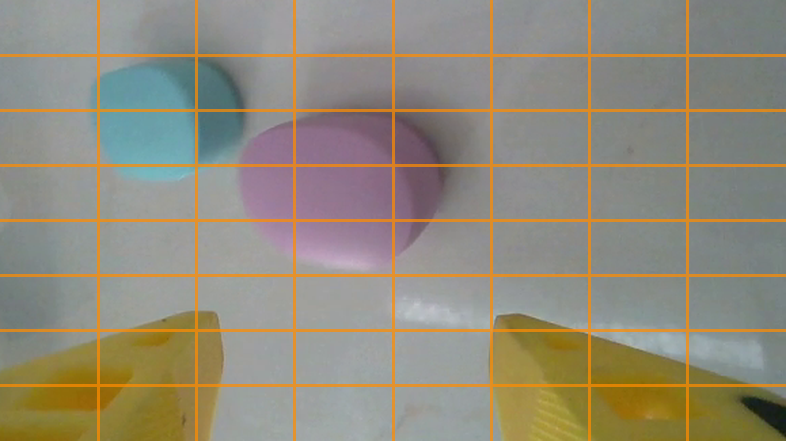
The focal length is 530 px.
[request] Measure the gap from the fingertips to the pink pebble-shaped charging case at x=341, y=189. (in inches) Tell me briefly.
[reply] That's about 2.0 in.
